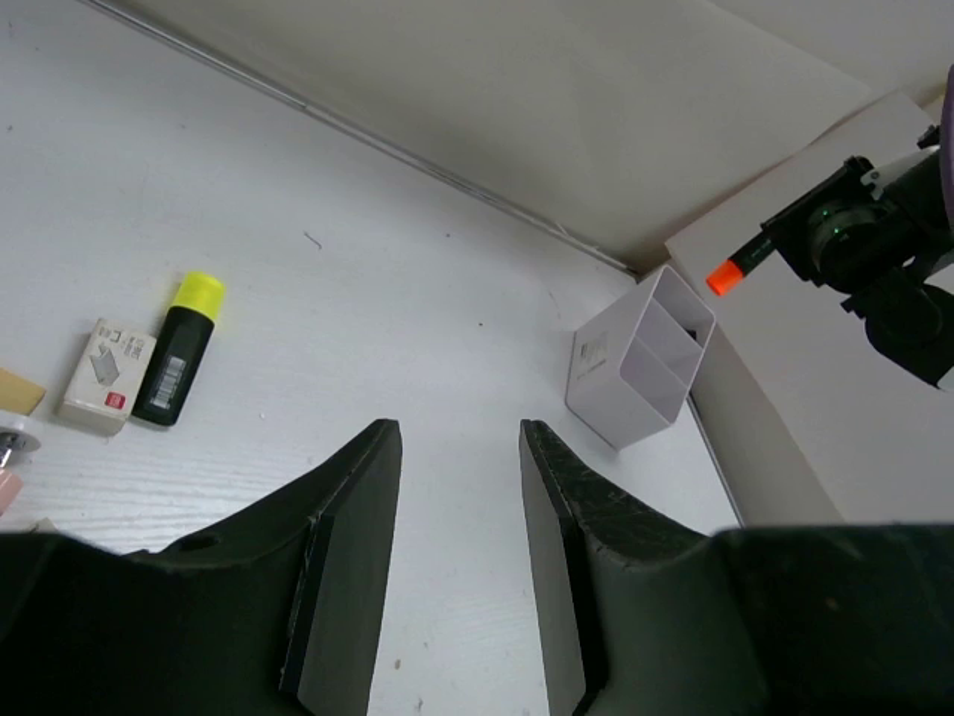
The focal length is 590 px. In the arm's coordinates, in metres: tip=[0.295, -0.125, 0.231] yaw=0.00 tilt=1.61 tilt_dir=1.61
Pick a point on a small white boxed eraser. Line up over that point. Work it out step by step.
Small white boxed eraser: at (108, 379)
Going straight down, the gripper lands at: (167, 641)
Error right in the picture ~ -0.075 m
Error up in the picture ~ 0.109 m
Picture right, in the arm's axes = (cos(yaw), sin(yaw)) = (cos(0.00), sin(0.00)) = (1.000, 0.000)
Picture up, in the arm's axes = (-sin(yaw), cos(yaw)) = (0.000, 1.000)
Move = error right * picture right + error up * picture up = -0.075 * (1.000, 0.000) + 0.109 * (0.000, 1.000) = (-0.075, 0.109) m
New position = tip + move = (0.295, -0.125) + (-0.075, 0.109) = (0.220, -0.016) m
Distance to move = sqrt((-0.075)**2 + 0.109**2) = 0.132 m
Lined up already (within 0.02 m)? 0.132 >= 0.02, so no
